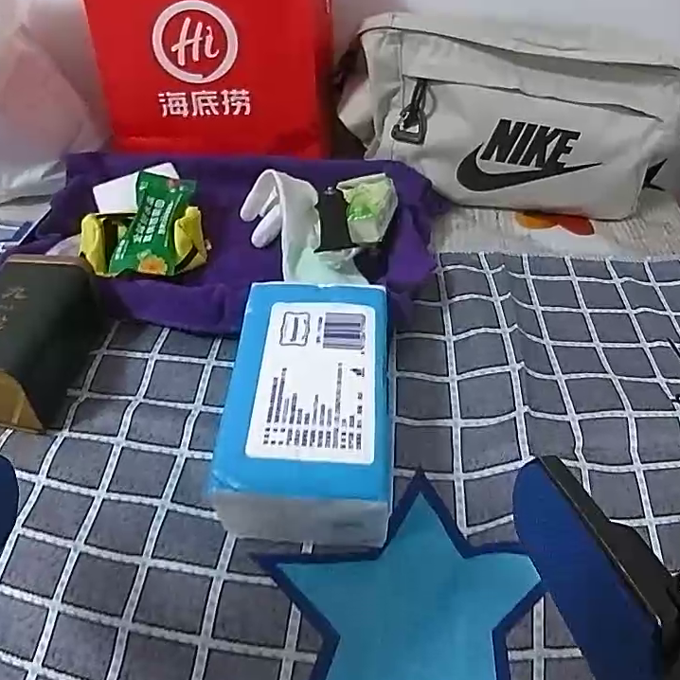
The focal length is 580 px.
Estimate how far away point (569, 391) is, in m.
0.352
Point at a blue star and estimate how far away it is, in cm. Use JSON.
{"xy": [415, 617], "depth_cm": 25.3}
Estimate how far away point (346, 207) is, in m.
0.454
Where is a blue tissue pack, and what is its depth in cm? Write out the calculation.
Location: (304, 429)
Edges: (224, 410), (390, 417)
Size in the image = √((390 - 224)² + (417 - 410)²) = 166 px
True size ≈ 8.7 cm
Distance = focal length × true size / size in the image = 580 × 8.7 / 166 = 30.4 cm
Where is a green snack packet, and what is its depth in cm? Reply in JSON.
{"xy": [147, 249], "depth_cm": 45.9}
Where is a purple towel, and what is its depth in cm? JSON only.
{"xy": [205, 300], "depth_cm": 41.0}
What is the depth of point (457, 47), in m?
0.478
